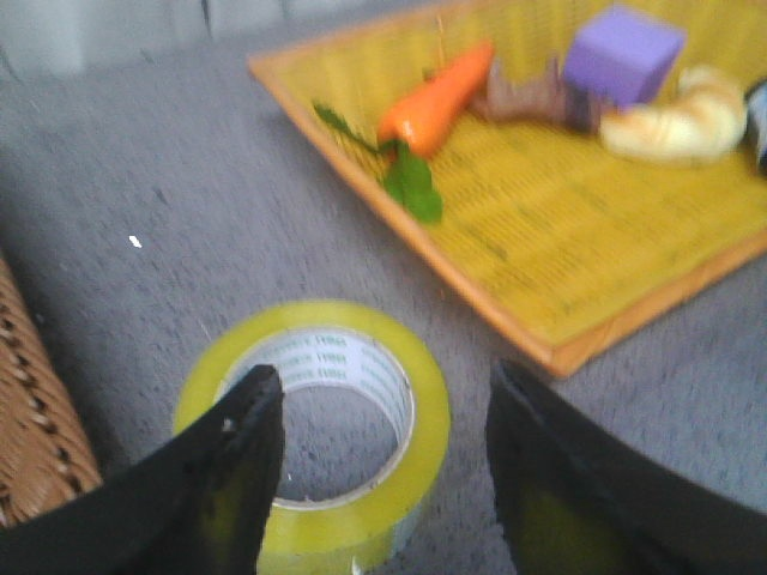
### Sideways and up-down adjustment to point the claw at the brown wicker basket @ (46, 458)? In inches, please. Just the number. Count left and up as positive.
4.7, -2.7

### If I'm looking through this camera, how far away is the brown wicker basket @ (46, 458)? In inches, please. Just the number.
8.4

### Figure out whether the yellow basket @ (571, 242) lies left or right of the hand.
right

### Report the distance the yellow basket @ (571, 242) lies ahead of the fingertips along the gripper's heading. In inches, please. Just the number.
10.1

